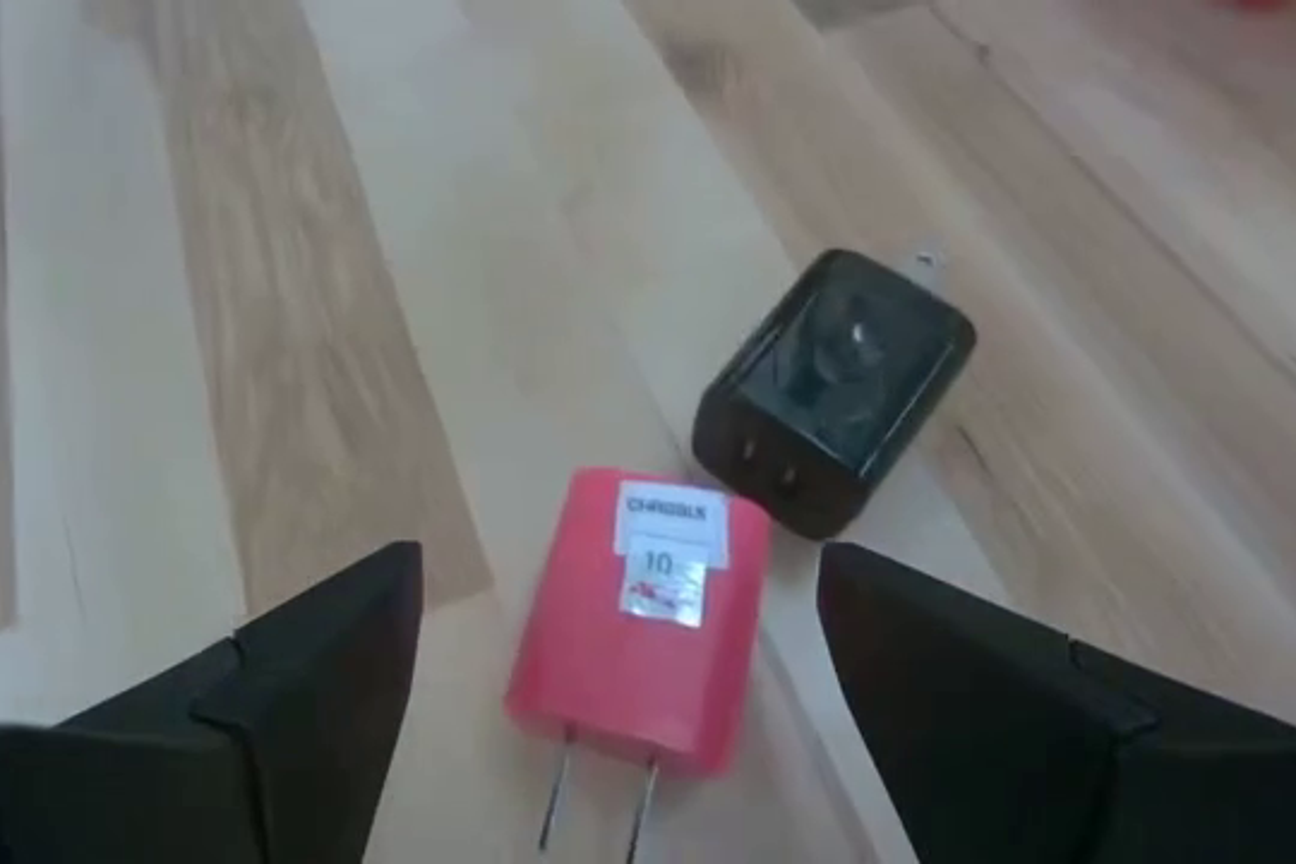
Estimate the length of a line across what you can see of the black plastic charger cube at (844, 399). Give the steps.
Real span: about 3.0 cm
Edge pixels: (752, 333), (906, 444)
Apparent span = sqrt((906 - 752)^2 + (444 - 333)^2) = 190 px
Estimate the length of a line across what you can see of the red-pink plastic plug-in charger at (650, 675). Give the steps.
Real span: about 3.2 cm
Edge pixels: (522, 644), (743, 699)
Apparent span = sqrt((743 - 522)^2 + (699 - 644)^2) = 228 px
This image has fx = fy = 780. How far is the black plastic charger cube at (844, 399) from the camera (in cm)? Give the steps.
Depth = focal length * real span / apparent span = 780 * 3.0 / 190 = 12.3 cm
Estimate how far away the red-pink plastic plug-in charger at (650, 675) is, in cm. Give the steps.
Depth = focal length * real span / apparent span = 780 * 3.2 / 228 = 10.9 cm
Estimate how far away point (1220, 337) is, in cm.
16.1
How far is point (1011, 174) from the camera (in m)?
0.185
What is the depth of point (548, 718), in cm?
11.1
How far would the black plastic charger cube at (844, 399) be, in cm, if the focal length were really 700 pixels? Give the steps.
Depth = focal length * real span / apparent span = 700 * 3.0 / 190 = 11.1 cm
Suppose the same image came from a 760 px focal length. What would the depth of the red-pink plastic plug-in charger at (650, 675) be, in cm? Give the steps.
Depth = focal length * real span / apparent span = 760 * 3.2 / 228 = 10.7 cm
